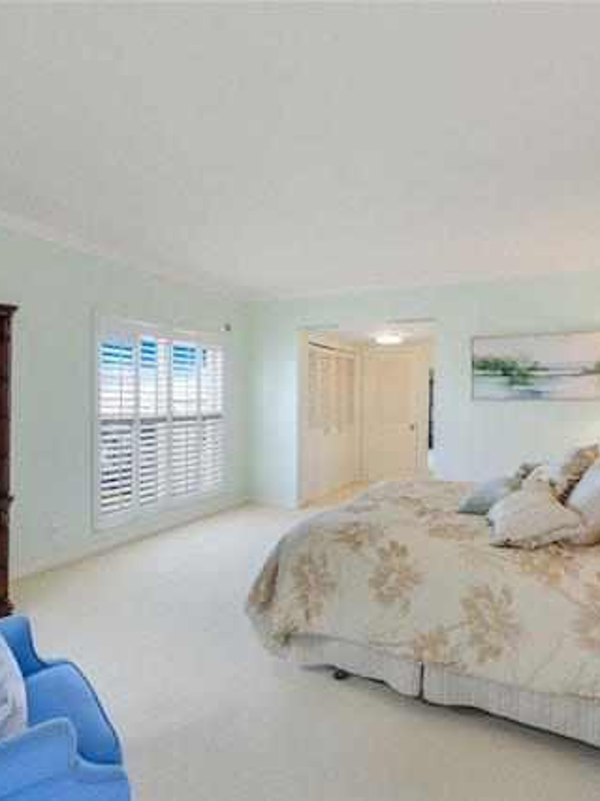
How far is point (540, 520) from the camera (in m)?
2.078
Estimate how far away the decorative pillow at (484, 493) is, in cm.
267.4
